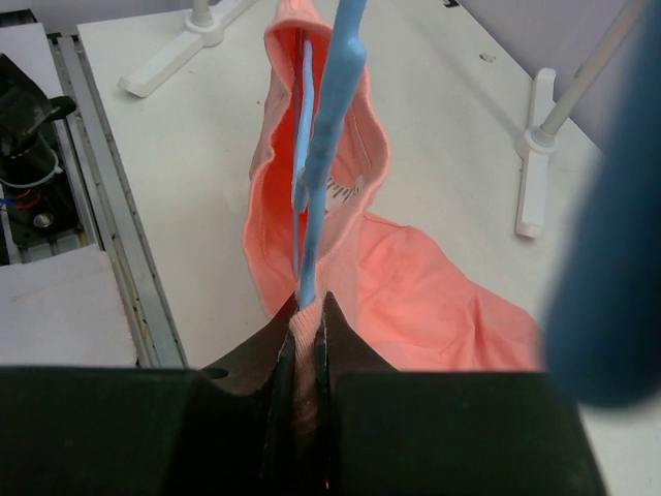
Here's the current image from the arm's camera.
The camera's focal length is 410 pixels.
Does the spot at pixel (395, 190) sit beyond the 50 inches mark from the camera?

No

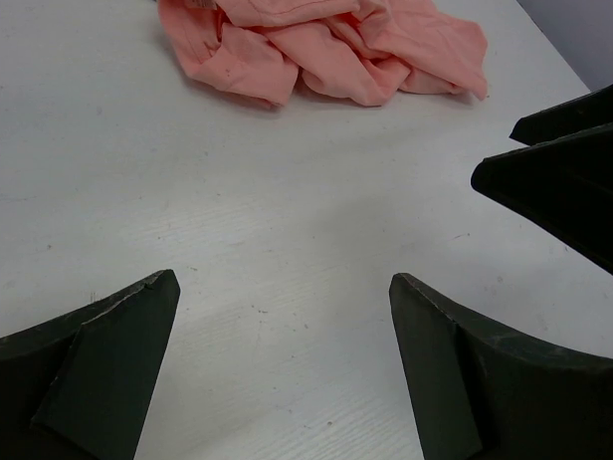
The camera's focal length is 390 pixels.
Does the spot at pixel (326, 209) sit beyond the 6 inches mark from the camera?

Yes

